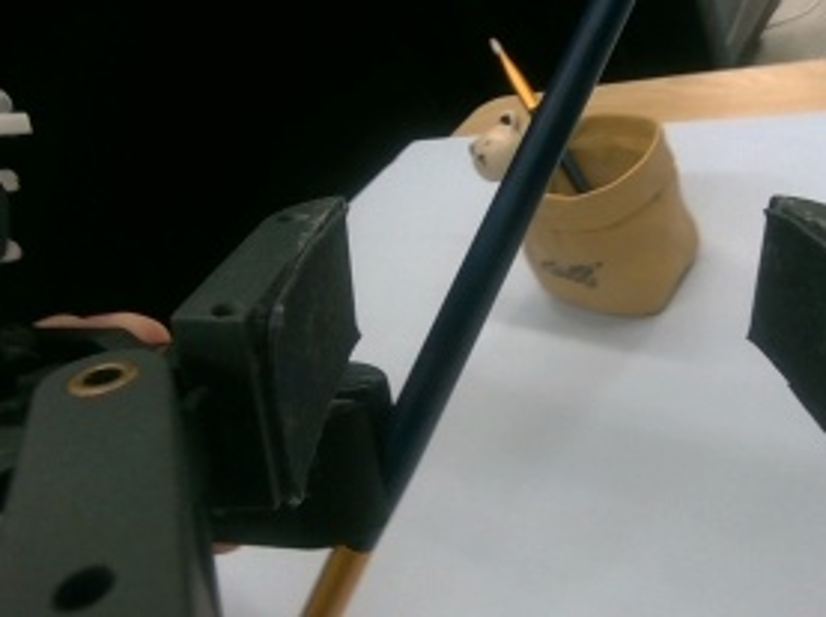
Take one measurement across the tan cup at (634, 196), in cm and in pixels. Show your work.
Physical size ≈ 8.8 cm
Edge pixels: (582, 304), (664, 135)
Apparent size = √((664 − 582)² + (304 − 135)²) = 188 px
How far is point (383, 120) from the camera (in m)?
1.44
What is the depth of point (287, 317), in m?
0.07
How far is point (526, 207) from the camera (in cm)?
9.7
